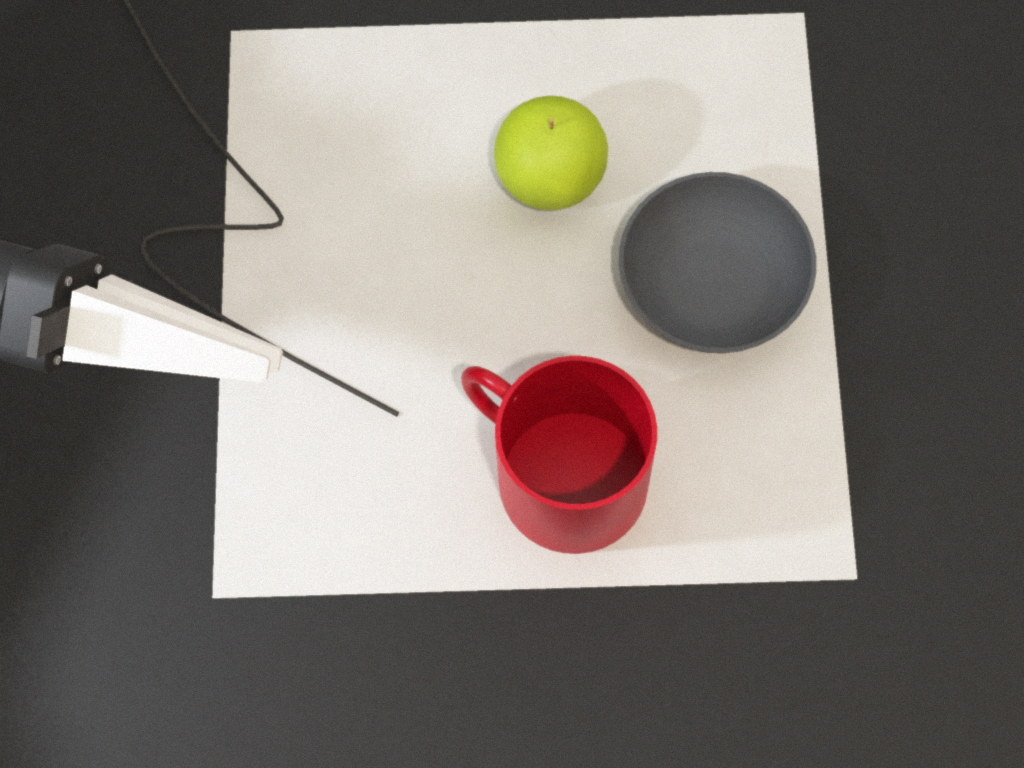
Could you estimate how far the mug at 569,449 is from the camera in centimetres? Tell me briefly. 109.0 cm from the camera.
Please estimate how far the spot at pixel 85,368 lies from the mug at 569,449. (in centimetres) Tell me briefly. Best guess: 30.5 cm.
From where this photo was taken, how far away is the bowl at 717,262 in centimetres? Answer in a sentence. I'd estimate 113.1 cm.
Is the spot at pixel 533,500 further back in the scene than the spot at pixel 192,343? yes
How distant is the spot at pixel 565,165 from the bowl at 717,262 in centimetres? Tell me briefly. Roughly 11.8 cm in a straight line.
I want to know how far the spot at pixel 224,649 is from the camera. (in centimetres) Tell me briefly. Maybe 105.6 cm.
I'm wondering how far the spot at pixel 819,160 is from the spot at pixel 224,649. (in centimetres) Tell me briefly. Estimated: 48.5 cm.
